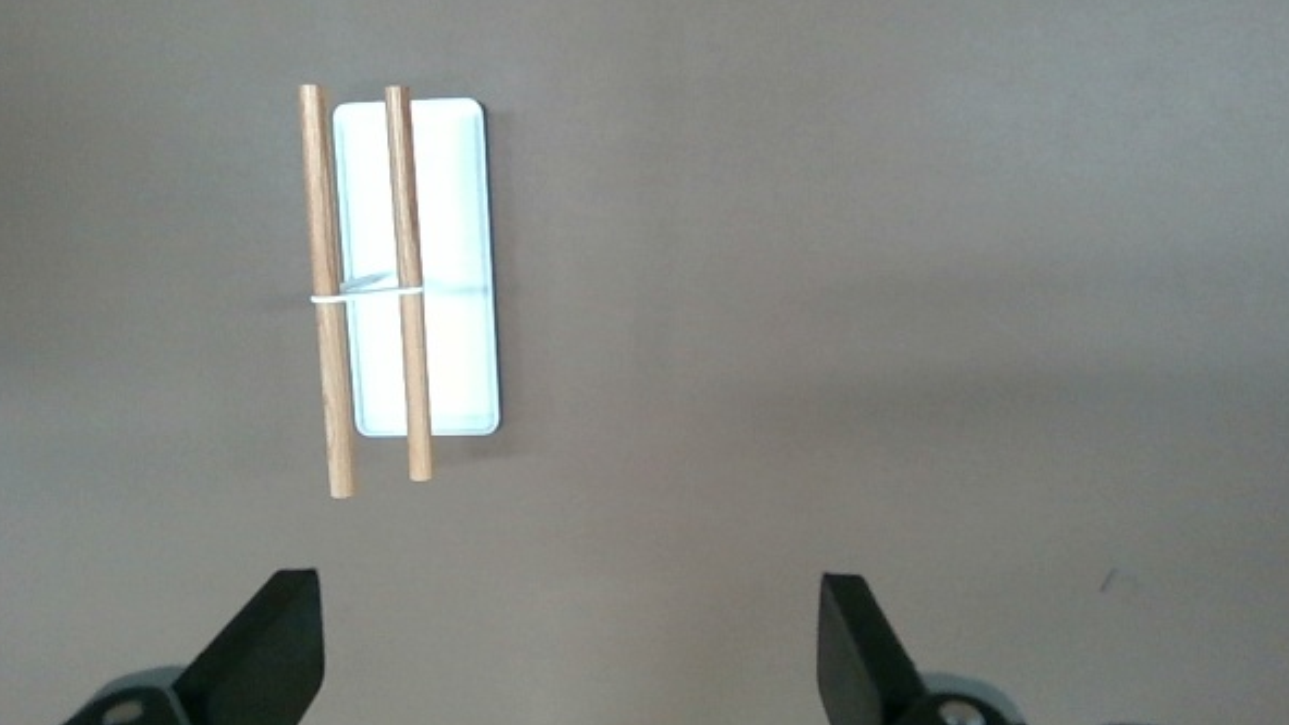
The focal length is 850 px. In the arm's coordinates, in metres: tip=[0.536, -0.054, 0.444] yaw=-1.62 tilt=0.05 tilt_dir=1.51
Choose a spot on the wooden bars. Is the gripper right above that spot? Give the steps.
Wooden bars: pixel (408, 279)
Going straight down, the gripper lands at: (638, 337)
Gap right in the image ≈ -0.133 m
Gap up in the image ≈ 0.051 m
Image right, in the arm's axes = (cos(yaw), sin(yaw)) = (cos(-1.62), sin(-1.62)) = (-0.049, -0.999)
Image up, in the arm's axes = (-sin(yaw), cos(yaw)) = (0.999, -0.049)
Move = gap right * image right + gap up * image up = -0.133 * (-0.049, -0.999) + 0.051 * (0.999, -0.049) = (0.057, 0.130) m
Goal = tip + move = (0.536, -0.054) + (0.057, 0.130) = (0.593, 0.076) m
Distance to move = sqrt(0.057^2 + 0.130^2) = 0.142 m
Lined up (within 0.02 m)? 0.142 >= 0.02, so no
